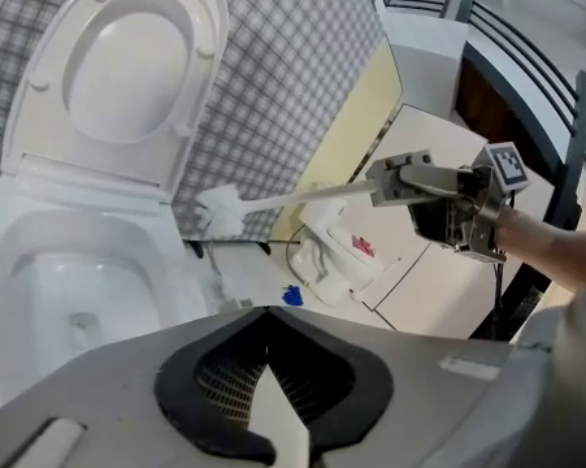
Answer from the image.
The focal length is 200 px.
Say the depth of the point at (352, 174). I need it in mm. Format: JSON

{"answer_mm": 1735}

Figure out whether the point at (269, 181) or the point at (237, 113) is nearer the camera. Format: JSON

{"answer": "point at (237, 113)"}

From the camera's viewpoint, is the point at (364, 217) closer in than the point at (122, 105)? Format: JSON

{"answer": false}

